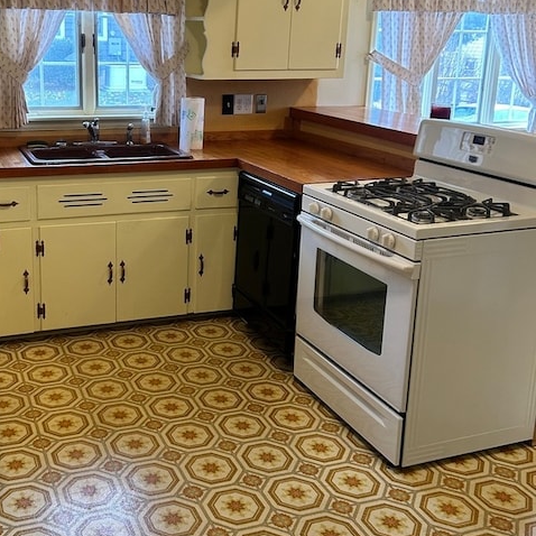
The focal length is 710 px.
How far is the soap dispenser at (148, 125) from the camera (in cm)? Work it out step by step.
Edge pixels: (148, 106), (144, 143)
Actual size ~ 20.8 cm
Size in pixels = sqrt((148 - 144)**2 + (143 - 106)**2) = 37 px
Depth = focal length * actual size / size in pixels = 710 * 20.8 / 37 = 399.1 cm
